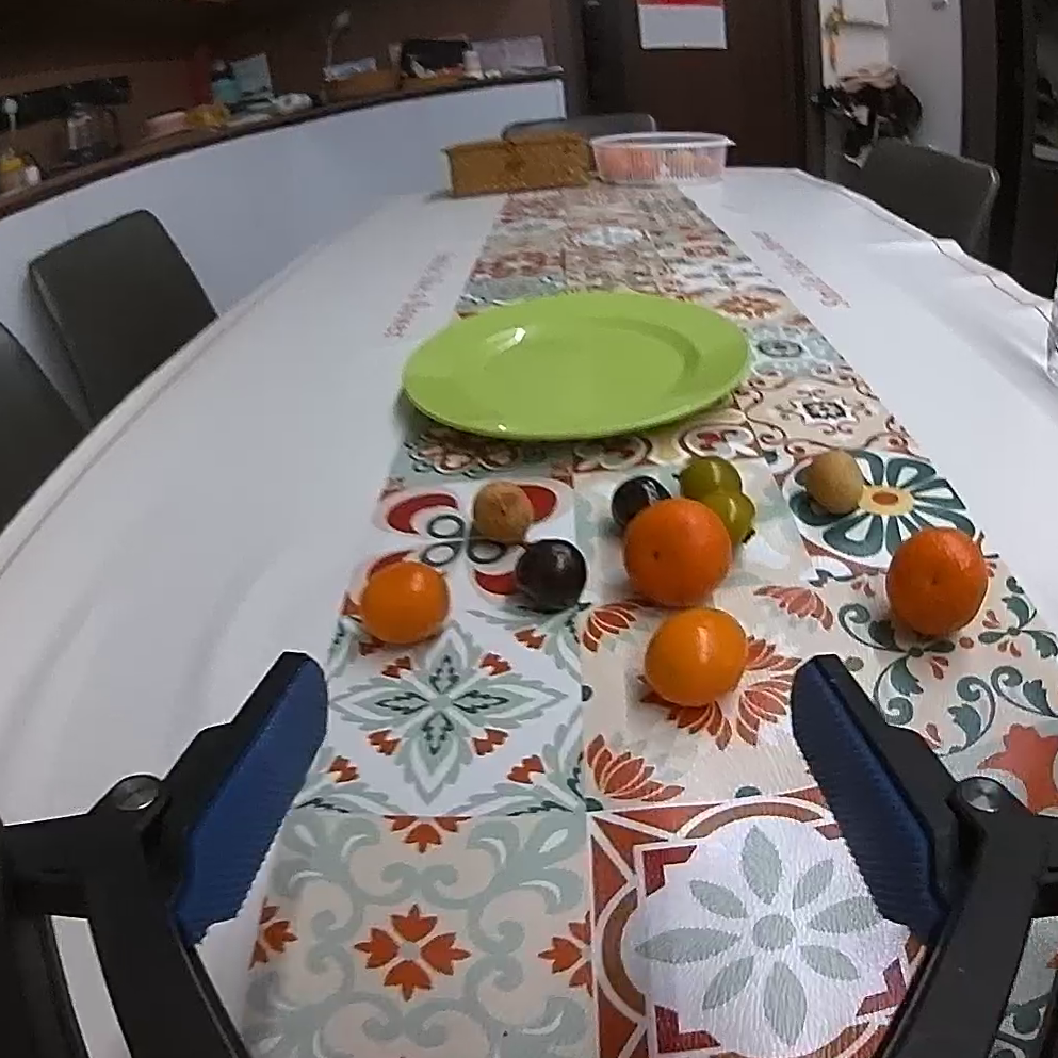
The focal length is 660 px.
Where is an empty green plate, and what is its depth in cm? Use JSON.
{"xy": [576, 362], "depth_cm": 43.1}
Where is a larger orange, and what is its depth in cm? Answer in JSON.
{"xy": [938, 581], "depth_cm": 20.2}
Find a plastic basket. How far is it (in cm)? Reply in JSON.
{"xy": [658, 157], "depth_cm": 104.3}
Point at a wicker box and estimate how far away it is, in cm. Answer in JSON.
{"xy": [516, 165], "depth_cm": 107.8}
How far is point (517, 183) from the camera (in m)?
1.096
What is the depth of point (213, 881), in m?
0.061
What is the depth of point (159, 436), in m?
0.429
